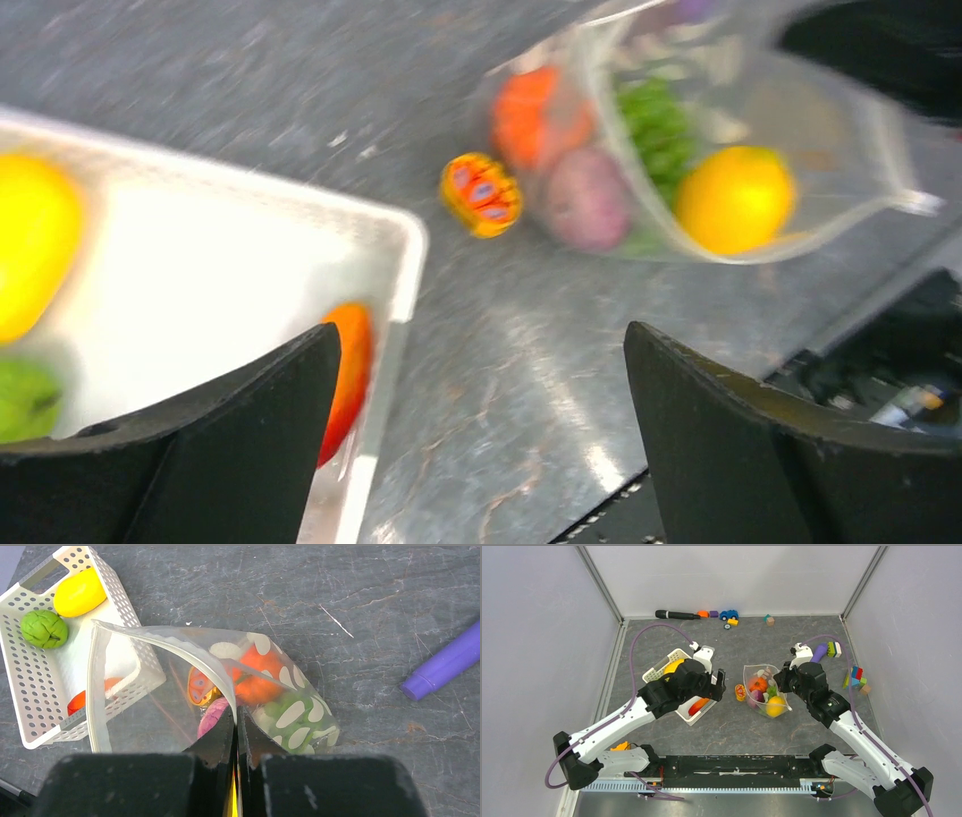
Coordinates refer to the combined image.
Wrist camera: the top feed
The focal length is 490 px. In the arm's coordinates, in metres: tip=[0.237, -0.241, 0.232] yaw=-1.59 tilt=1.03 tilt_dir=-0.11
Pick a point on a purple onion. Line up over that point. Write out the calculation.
Purple onion: at (584, 198)
Where the gripper would land: (438, 339)
Offset right in the image ~ 0.090 m
Offset up in the image ~ 0.092 m
Image right, in the arm's axes = (cos(yaw), sin(yaw)) = (cos(-1.59), sin(-1.59)) = (-0.019, -1.000)
Image up, in the arm's axes = (-sin(yaw), cos(yaw)) = (1.000, -0.019)
Move = offset right * image right + offset up * image up = 0.090 * (-0.019, -1.000) + 0.092 * (1.000, -0.019) = (0.090, -0.092) m
Goal = tip + move = (0.237, -0.241) + (0.090, -0.092) = (0.327, -0.333) m
Length of the move = sqrt(0.090**2 + (-0.092)**2) = 0.129 m
Lined up to begin with (within 0.02 m)? 0.129 >= 0.02, so no
